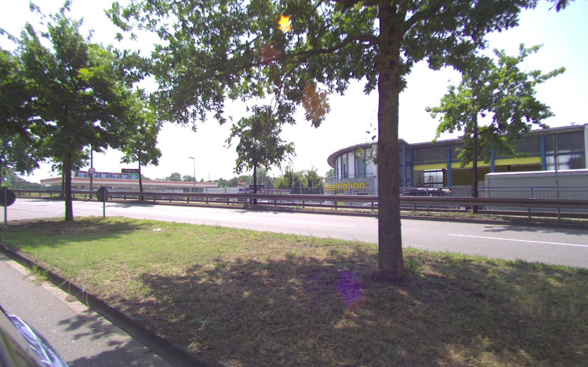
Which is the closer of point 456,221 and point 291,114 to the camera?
point 291,114

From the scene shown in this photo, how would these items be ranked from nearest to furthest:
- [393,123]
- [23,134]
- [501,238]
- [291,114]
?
[393,123], [291,114], [501,238], [23,134]

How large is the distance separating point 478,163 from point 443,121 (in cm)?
1358

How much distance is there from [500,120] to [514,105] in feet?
2.44

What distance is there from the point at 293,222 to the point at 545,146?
2088 cm

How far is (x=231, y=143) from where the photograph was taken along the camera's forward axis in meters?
20.0

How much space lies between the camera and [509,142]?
12.2m

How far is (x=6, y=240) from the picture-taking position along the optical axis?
8.17 m

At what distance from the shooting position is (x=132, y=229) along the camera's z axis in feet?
35.2

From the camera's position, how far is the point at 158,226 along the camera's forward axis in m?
11.1

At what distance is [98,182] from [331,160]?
40061mm

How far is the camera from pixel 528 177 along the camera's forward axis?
47.3ft

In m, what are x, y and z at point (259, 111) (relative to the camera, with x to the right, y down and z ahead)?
(-0.66, -1.34, 6.20)

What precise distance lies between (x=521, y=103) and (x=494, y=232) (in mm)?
4761

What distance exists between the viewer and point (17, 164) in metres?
37.7

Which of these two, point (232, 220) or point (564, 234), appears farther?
point (232, 220)

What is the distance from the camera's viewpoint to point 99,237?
9073mm

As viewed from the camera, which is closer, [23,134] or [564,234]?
[564,234]

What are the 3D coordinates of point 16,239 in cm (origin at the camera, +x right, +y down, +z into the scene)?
(-720, 141, 838)

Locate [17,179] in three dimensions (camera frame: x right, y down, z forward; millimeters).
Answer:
(-32026, -416, 37482)

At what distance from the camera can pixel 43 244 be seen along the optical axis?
740cm

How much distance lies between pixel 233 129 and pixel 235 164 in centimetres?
291

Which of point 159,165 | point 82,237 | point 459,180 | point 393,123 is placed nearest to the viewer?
point 393,123
